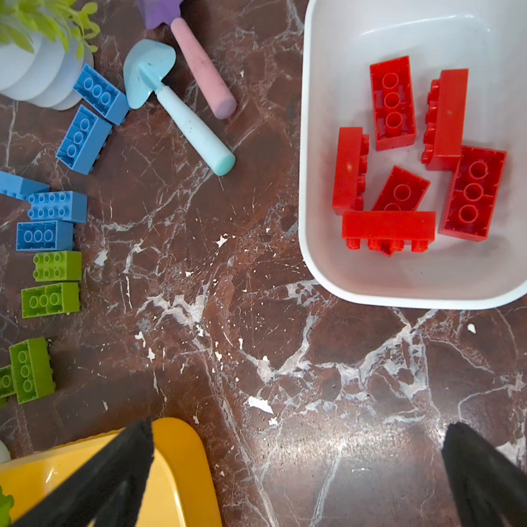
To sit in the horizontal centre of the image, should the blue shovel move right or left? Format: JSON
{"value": "right"}
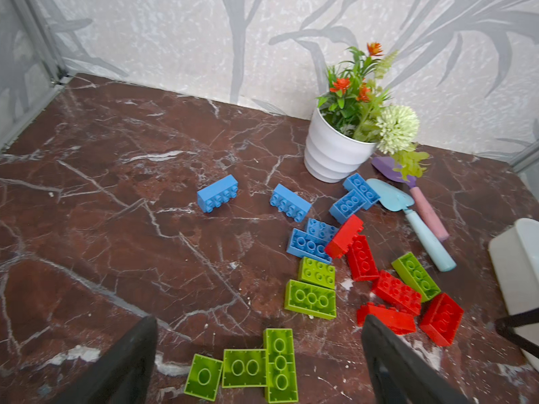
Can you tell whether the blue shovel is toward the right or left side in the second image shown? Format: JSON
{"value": "right"}
